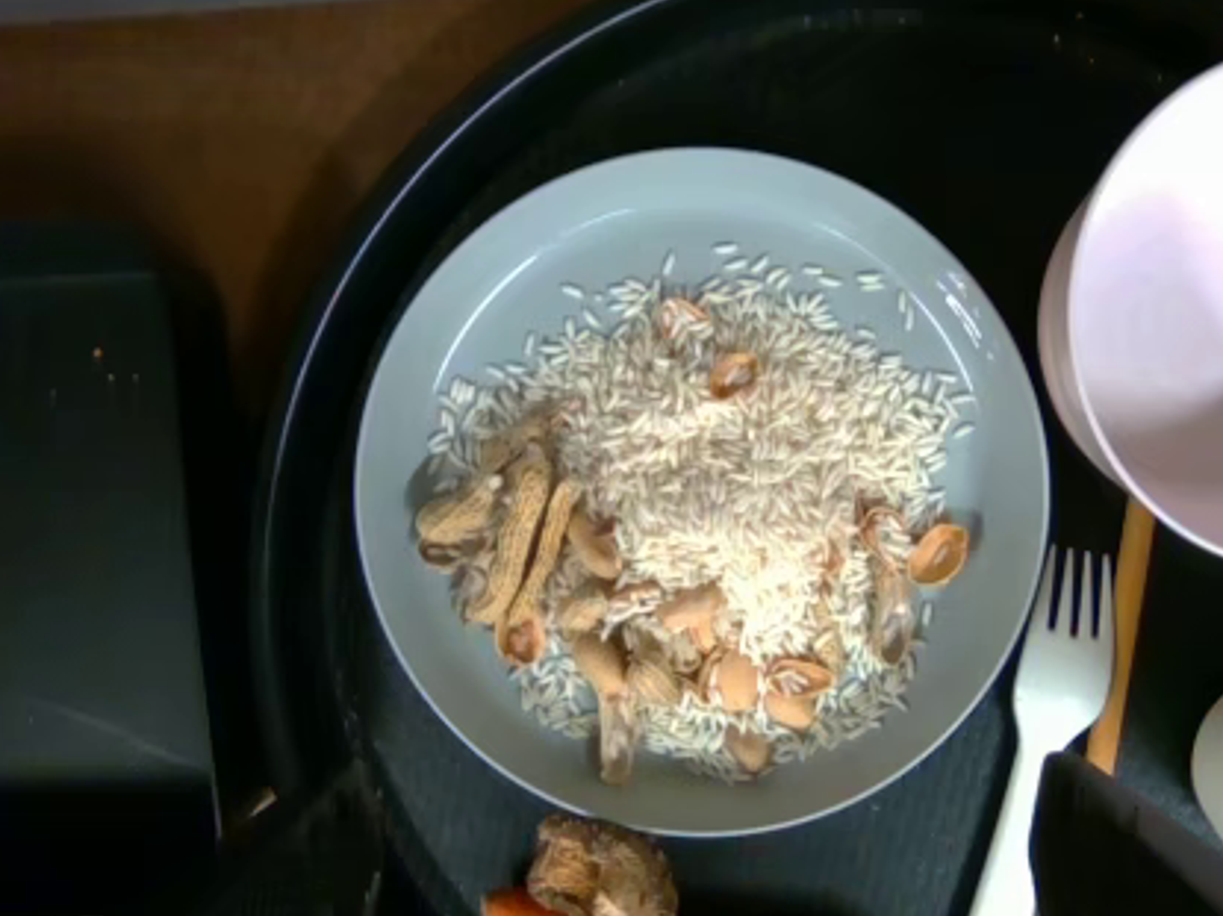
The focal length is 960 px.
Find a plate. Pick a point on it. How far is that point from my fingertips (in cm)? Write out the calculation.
Where the fingertips would meet: pixel (702, 809), depth: about 9.5 cm
Plate: pixel (640, 213), depth: about 26.4 cm
Forward = object depth - fingertip depth = 26.4 - 9.5 = 16.9 cm
Right of the fingertips: about -1.9 cm
Down from the fingertips: about -10.5 cm
Total distance = sqrt(forward^2 + right^2 + down^2) = sqrt(16.9^2 + (-1.9)^2 + (-10.5)^2) = 20.0 cm
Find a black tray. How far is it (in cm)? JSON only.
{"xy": [950, 69], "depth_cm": 26.6}
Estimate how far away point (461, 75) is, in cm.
27.5
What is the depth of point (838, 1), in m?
0.261
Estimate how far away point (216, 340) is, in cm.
28.3
